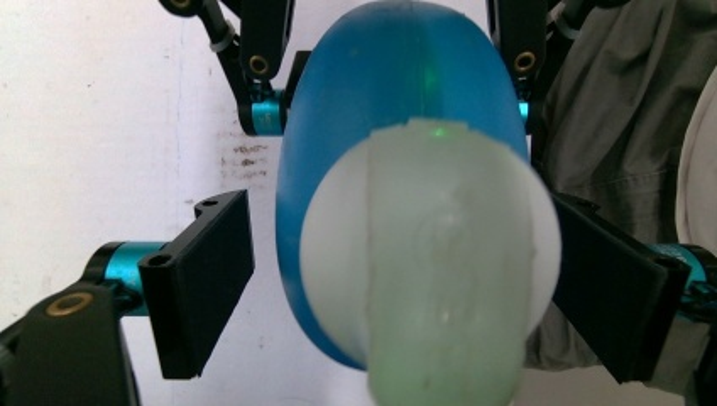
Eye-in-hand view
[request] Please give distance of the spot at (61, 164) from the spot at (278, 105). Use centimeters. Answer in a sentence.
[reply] Taking depth into account, the spot at (61, 164) and the spot at (278, 105) are 31.1 centimeters apart.
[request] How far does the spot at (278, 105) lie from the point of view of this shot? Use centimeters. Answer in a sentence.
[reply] The camera sees the spot at (278, 105) at a depth of 11.2 centimeters.
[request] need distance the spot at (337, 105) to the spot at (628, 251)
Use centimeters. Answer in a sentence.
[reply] In the real scene, the spot at (337, 105) and the spot at (628, 251) are separated by 6.5 centimeters, point to point.
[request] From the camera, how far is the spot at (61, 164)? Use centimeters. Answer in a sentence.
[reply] The z-distance from the camera to the spot at (61, 164) is 31.7 centimeters.
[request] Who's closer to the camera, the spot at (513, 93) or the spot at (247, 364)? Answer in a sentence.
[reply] Of the spot at (513, 93) and the spot at (247, 364), the lower depth value goes to the spot at (513, 93).
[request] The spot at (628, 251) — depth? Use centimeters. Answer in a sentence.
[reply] The camera is separated from the spot at (628, 251) by 7.1 centimeters.
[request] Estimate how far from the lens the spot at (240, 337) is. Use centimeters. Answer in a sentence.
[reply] The spot at (240, 337) appears at a camera distance of 31.8 centimeters.
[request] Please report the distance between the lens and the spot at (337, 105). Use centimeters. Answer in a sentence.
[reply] The range from the camera to the spot at (337, 105) is 7.9 centimeters.
